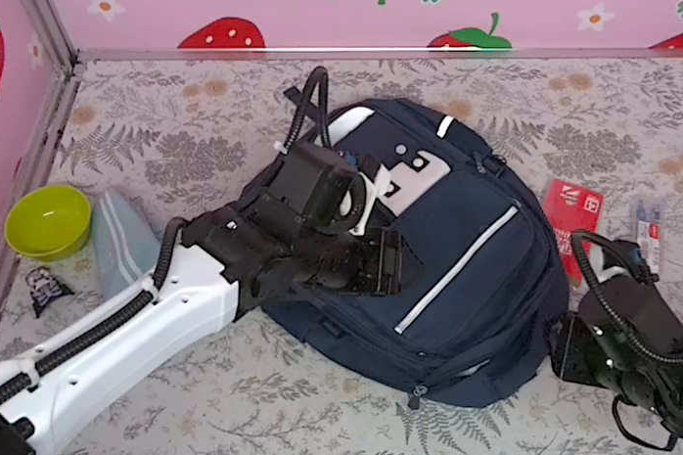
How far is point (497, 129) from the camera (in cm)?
114.2
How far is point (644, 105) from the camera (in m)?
1.178
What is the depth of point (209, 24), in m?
1.243
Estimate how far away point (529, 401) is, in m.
0.868
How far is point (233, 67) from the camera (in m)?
1.232
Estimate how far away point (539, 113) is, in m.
1.168
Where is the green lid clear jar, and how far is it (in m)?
(66, 219), 0.995 m
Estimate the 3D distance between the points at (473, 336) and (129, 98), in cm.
68.3
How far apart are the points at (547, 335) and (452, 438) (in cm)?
17.7
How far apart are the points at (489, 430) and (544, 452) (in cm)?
6.6
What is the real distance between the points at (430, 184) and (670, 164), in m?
0.397
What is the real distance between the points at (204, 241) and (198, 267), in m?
0.028
